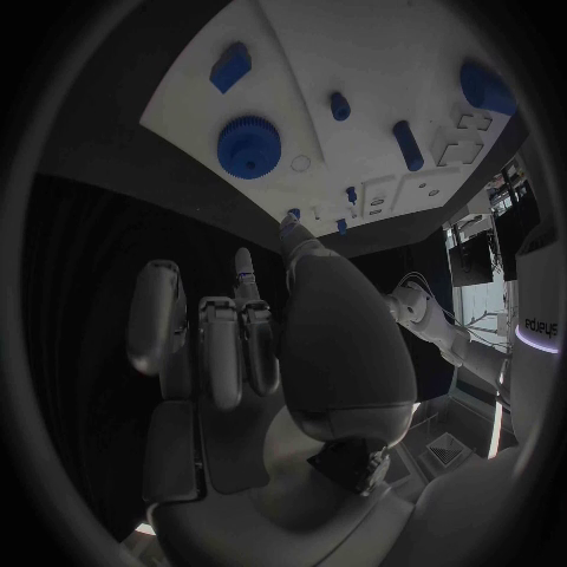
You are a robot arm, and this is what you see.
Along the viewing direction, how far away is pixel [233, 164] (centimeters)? approximately 12.7 centimeters
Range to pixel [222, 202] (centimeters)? approximately 21.8 centimeters
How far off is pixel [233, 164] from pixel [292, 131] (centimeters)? approximately 6.1 centimeters
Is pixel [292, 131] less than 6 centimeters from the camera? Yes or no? no
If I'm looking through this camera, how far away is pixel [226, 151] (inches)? approximately 4.7 inches
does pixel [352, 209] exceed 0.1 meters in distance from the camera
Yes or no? yes
